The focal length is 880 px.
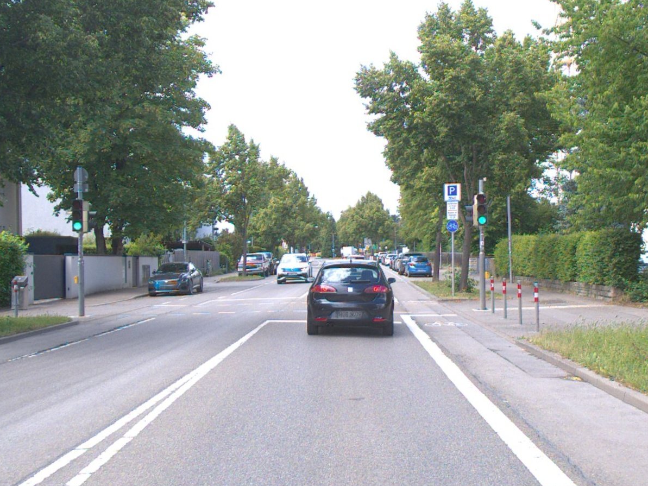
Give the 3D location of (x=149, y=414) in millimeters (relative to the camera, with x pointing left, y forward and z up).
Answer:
(1718, 8662, -1606)

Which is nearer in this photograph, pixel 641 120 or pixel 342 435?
pixel 342 435

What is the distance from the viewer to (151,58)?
19.5 metres

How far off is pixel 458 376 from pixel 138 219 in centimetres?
3355

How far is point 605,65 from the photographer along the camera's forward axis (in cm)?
2394

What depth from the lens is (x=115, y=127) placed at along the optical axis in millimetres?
40582

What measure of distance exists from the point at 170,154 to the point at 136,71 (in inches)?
905

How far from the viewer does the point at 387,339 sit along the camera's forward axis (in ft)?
54.9

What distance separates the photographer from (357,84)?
3357 cm

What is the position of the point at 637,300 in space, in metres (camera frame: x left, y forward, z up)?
(-8.90, 24.57, -1.56)

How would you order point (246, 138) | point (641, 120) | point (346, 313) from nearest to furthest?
point (346, 313) < point (641, 120) < point (246, 138)

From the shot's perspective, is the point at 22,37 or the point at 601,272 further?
the point at 601,272

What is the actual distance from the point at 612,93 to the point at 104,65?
1306 cm

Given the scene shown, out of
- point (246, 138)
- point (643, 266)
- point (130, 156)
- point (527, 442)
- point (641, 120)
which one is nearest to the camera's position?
point (527, 442)

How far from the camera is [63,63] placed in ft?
55.1

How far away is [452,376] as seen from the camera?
37.6 ft

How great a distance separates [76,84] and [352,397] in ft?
34.6

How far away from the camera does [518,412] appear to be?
8.79 metres

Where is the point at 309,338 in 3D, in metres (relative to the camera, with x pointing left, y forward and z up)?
(0.27, 16.82, -1.75)

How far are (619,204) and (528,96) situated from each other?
6766mm

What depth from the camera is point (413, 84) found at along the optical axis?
33196mm

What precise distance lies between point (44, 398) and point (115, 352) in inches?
196

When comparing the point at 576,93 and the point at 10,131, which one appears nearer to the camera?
the point at 10,131
